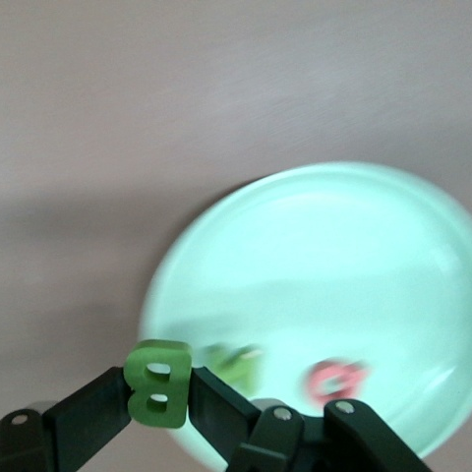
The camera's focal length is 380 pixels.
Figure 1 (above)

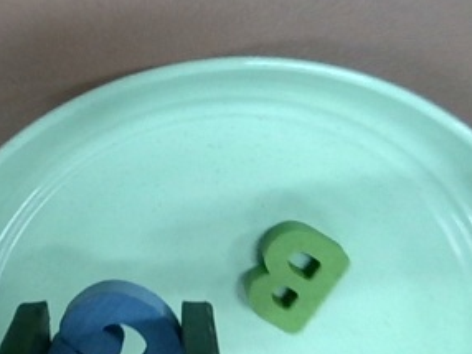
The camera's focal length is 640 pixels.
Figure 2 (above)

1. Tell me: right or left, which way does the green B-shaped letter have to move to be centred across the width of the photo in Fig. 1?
Right.
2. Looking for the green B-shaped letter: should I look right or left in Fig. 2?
Right.
